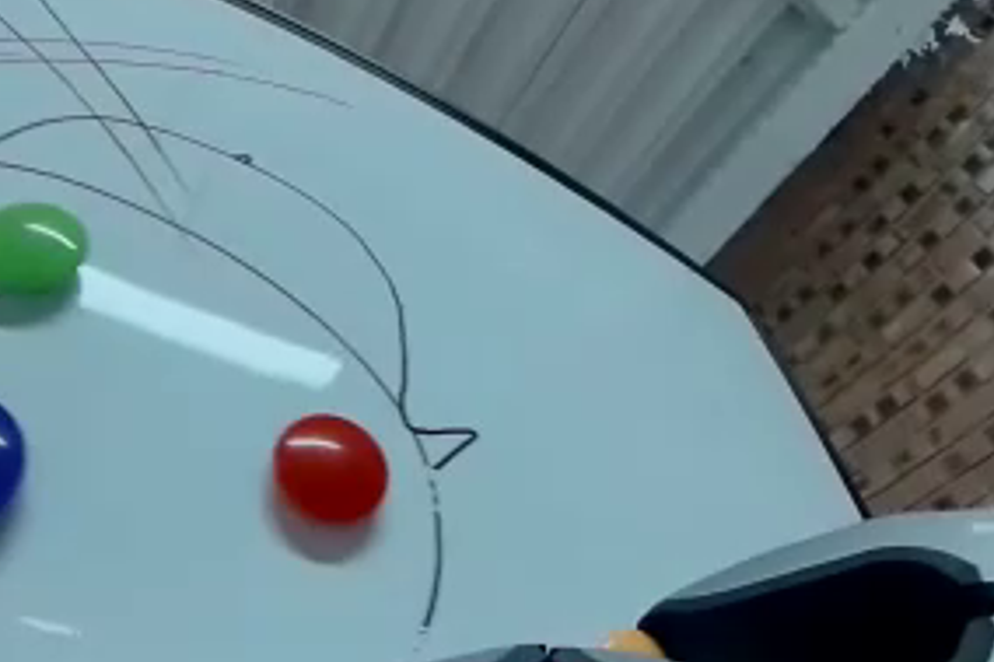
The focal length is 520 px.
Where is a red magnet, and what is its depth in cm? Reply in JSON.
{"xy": [334, 478], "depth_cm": 11.7}
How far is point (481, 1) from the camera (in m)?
1.201
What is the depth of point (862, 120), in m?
1.104
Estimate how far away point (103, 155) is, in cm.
13.3
